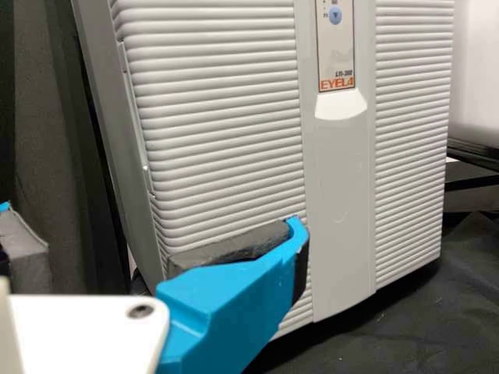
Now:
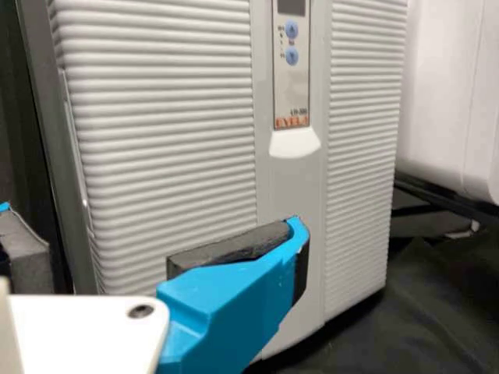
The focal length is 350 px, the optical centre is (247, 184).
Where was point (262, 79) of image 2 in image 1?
[306, 41]
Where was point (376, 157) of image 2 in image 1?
[427, 119]
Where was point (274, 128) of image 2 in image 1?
[319, 90]
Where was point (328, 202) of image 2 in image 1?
[377, 167]
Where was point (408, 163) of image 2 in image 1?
[463, 128]
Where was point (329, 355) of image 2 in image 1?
[382, 324]
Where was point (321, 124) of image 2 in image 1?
[367, 85]
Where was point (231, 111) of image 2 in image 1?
[276, 74]
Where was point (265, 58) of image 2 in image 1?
[308, 18]
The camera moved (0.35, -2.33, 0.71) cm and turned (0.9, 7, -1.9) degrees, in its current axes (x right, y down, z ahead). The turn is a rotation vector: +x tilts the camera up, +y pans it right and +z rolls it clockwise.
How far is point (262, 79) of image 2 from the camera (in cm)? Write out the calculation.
In image 1: (306, 41)
Lens distortion: small
Corrected for the turn = (306, 41) rotated by (-0.9, -7, 1.9) degrees = (267, 51)
Shift in y = 51 - 79 = -28 px
Pixels from centre = 51 - 184 = -133 px
Depth = (focal length · move down - pixels from centre · move ahead) / shift = (350 · (-2.33) - (-133) · 0.71) / (-28) = (-815.5 - (-94.43)) / (-28) = -721.07 / (-28) = 25.8 cm
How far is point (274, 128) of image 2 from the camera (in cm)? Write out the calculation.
In image 1: (319, 90)
Lens distortion: small
Corrected for the turn = (319, 90) rotated by (-0.9, -7, 1.9) degrees = (278, 99)
Shift in y = 99 - 128 = -29 px
Pixels from centre = 99 - 184 = -85 px
Depth = (focal length · move down - pixels from centre · move ahead) / shift = (350 · (-2.33) - (-85) · 0.71) / (-29) = (-815.5 - (-60.35)) / (-29) = -755.15 / (-29) = 26.0 cm
